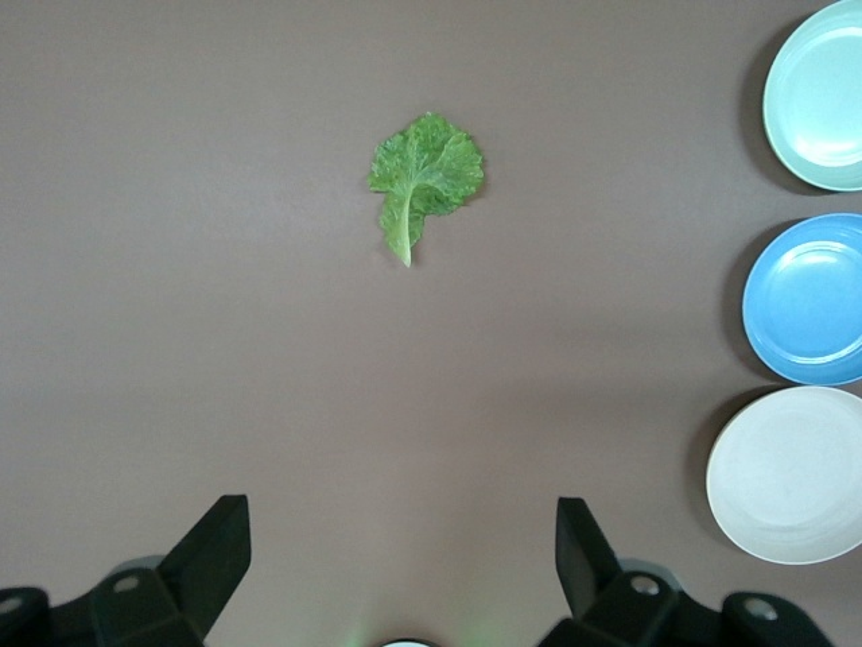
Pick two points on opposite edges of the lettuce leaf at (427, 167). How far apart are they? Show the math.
Physical size ≈ 13.9 cm
Opposite edges: (380, 221), (461, 130)
Size in the image = sqrt((461 - 380)^2 + (221 - 130)^2) = 122 px
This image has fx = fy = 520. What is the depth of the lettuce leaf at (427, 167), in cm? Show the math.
Depth = focal length * physical size / size in the image = 520 * 13.9 / 122 = 59.2 cm
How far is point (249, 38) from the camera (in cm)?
59.3
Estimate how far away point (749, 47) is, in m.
0.577
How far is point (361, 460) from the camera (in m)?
0.662
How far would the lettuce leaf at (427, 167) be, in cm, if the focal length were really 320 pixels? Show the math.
Depth = focal length * physical size / size in the image = 320 * 13.9 / 122 = 36.5 cm
